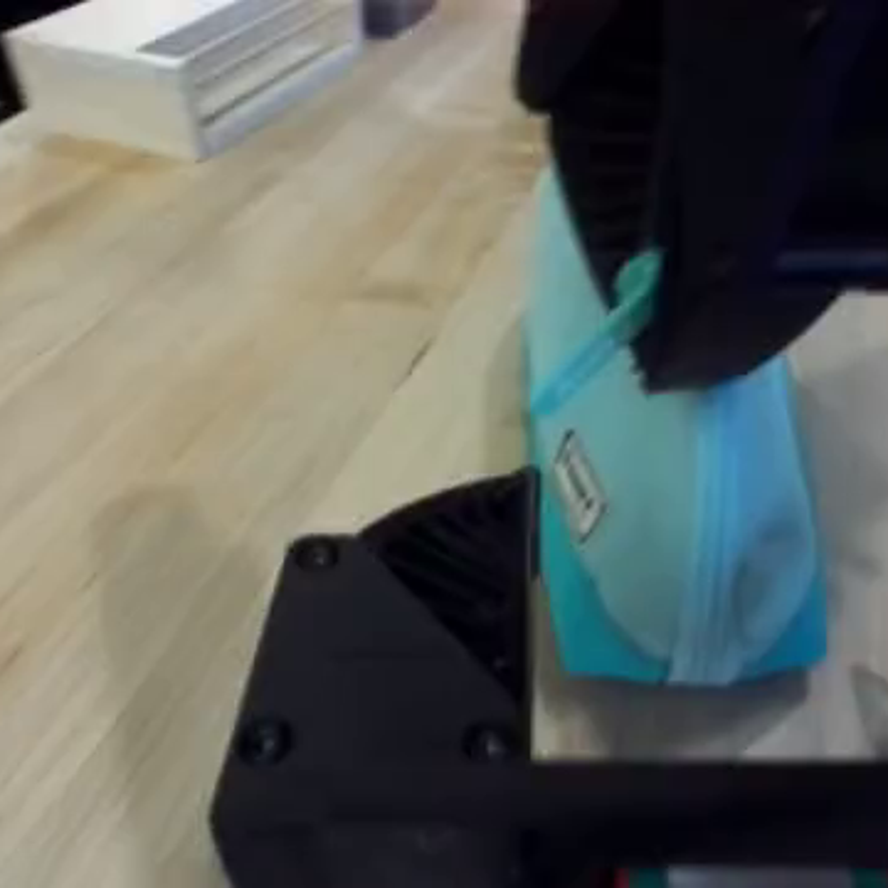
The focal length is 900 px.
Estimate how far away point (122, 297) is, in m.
0.417
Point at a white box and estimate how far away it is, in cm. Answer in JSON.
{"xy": [193, 57], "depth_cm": 50.0}
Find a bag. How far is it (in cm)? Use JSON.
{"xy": [686, 529], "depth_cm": 20.9}
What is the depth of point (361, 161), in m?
0.557
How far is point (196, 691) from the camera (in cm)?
25.3
